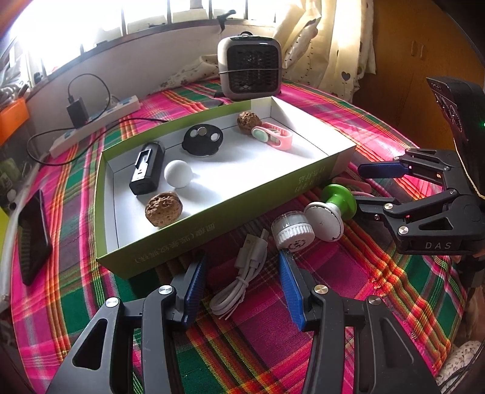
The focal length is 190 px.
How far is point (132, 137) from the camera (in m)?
0.17
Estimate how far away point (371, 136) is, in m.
0.25
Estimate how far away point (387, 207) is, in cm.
10.6
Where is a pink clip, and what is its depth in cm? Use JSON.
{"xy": [275, 136], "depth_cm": 19.5}
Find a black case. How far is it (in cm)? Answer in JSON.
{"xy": [148, 163], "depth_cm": 16.3}
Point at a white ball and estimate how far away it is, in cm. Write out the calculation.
Position in the image: (177, 173)
Opposite edges: (165, 178), (191, 169)
Apparent size = √((191 - 165)² + (178 - 169)²) = 28 px
Physical size ≈ 2.4 cm
Depth = focal length · physical size / apparent size = 190 · 2.4 / 28 = 16.3 cm
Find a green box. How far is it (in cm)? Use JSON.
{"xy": [238, 184], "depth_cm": 17.1}
